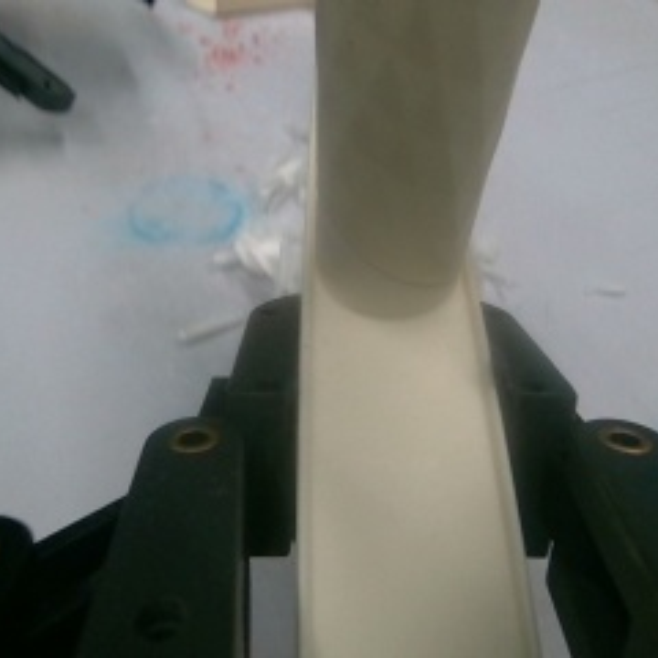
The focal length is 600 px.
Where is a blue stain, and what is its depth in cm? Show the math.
Position in the image: (185, 212)
Endpoints: (127, 209), (248, 209)
Size in the image = 248 - 127 = 121 px
True size ~ 5.1 cm
Distance = focal length * true size / size in the image = 600 * 5.1 / 121 = 25.3 cm
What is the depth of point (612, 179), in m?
0.296
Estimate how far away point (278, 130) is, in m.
0.297
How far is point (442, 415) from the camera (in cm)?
8.3
